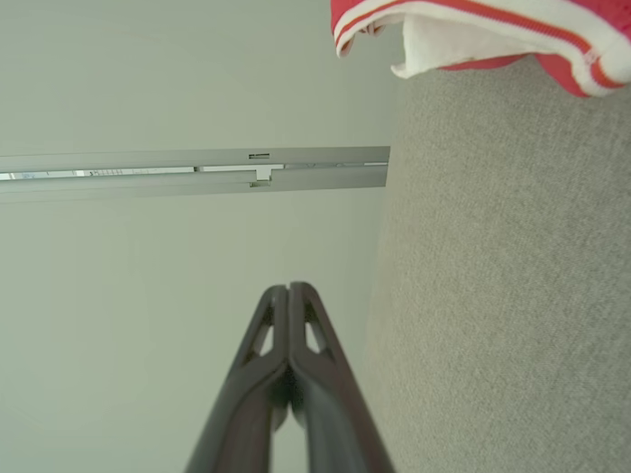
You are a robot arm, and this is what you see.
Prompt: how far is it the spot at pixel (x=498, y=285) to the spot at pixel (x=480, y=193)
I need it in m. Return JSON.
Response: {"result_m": 0.052}

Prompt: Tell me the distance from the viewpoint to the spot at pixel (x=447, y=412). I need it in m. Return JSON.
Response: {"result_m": 0.296}

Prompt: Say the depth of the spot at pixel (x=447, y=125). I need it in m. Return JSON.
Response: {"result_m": 0.294}

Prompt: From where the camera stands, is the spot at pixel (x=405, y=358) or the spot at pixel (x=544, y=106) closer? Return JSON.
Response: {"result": "spot at pixel (x=544, y=106)"}

